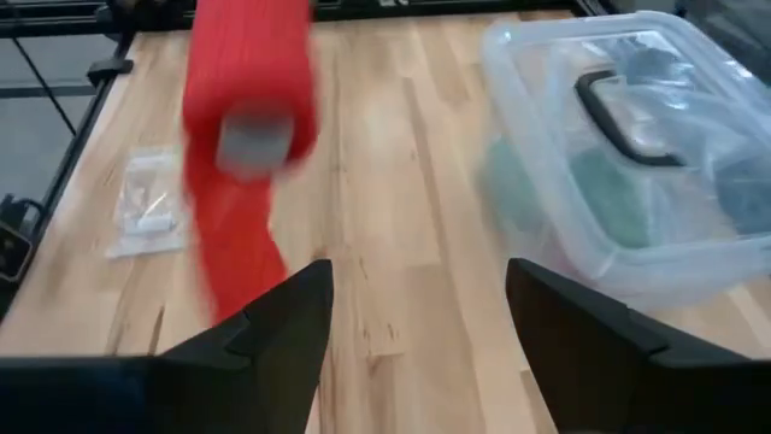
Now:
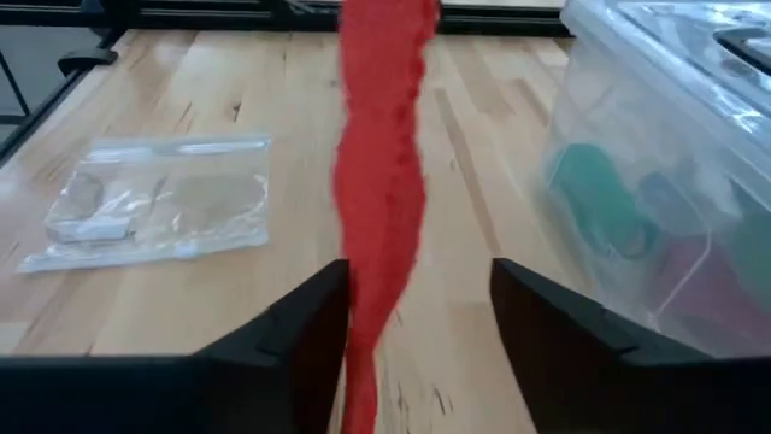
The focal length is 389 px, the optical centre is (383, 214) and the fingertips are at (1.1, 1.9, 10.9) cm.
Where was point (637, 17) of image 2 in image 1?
[524, 65]
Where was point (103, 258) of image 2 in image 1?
[158, 245]
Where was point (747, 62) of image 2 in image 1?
[586, 107]
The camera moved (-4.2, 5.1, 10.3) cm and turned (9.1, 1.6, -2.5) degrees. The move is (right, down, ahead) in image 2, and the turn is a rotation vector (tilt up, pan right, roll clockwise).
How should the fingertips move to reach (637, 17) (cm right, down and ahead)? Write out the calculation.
Same point in image 1: (524, 65)
Lens distortion: small
Without the rotation = (524, 65) rotated by (-9.1, -1.6, 2.5) degrees = (511, 139)
Parallax in x = 511 - 637 = -126 px
Pixels from centre = 511 - 383 = 128 px
Depth = (focal length · move right - pixels from centre · move ahead) / parallax = (389 · (-4.2) - 128 · 10.3) / (-126) = (-1633.8 - 1318.4) / (-126) = -2952.2 / (-126) = 23.4 cm
Right of the camera ≈ 15.6 cm
Down from the camera ≈ -12.1 cm
Offset = (right, down, depth) - fingertips = (15.6, -12.1, 23.4) - (1.1, 1.9, 10.9) = (14.5, -14.0, 12.5) cm
Is that point where the fingertips would close? no
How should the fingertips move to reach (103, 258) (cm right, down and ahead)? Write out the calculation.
Same point in image 1: (158, 245)
Lens distortion: small
Without the rotation = (158, 245) rotated by (-9.1, -1.6, 2.5) degrees = (135, 299)
Parallax in y = 299 - 258 = 41 px
Pixels from centre = 299 - 214 = 85 px
Depth = (focal length · move down - pixels from centre · move ahead) / parallax = (389 · 5.1 - 85 · 10.3) / 41 = (1983.9 - 875.5) / 41 = 1108.4 / 41 = 27.0 cm
Right of the camera ≈ -19.7 cm
Down from the camera ≈ 3.1 cm
Offset = (right, down, depth) - fingertips = (-19.7, 3.1, 27.0) - (1.1, 1.9, 10.9) = (-20.8, 1.2, 16.1) cm
Is that point where the fingertips would close? no
